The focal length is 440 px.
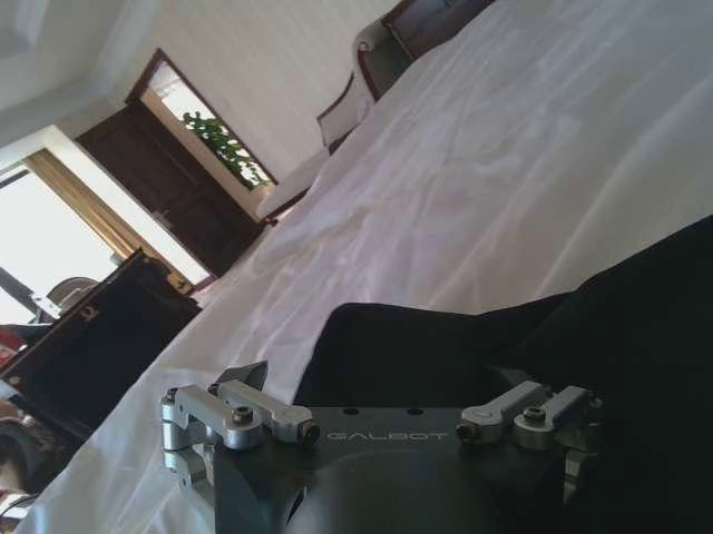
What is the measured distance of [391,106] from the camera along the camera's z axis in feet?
3.772

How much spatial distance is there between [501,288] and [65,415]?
3.105 metres

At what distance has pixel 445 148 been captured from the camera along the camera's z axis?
0.533 m

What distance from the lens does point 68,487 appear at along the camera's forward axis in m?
0.463

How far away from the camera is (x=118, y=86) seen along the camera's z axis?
4491 mm

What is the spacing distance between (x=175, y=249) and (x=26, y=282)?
1.348 metres

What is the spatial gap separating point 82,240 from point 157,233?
73.2 cm

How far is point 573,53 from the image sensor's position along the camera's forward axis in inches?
18.75

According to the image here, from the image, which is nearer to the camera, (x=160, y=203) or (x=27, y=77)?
(x=27, y=77)

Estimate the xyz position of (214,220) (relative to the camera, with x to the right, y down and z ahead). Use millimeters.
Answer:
(-1532, -560, 4861)

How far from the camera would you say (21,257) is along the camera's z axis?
4058 millimetres

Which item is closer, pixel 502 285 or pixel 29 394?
pixel 502 285

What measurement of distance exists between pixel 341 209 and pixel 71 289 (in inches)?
150.16

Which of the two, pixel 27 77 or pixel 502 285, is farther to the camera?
pixel 27 77

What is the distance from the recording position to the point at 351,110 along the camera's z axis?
3.630 metres

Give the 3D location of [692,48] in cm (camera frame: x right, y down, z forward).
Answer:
(26.0, -17.1, 33.2)

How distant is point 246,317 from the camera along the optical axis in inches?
22.68
